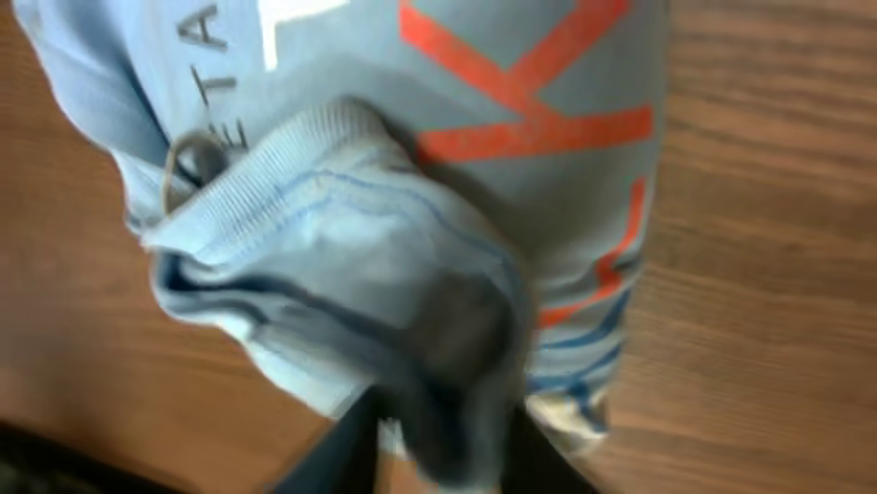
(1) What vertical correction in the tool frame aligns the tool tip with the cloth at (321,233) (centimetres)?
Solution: It's 2.4 centimetres up.
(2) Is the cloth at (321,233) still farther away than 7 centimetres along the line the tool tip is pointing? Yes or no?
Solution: No.
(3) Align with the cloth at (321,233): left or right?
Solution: My answer: left.
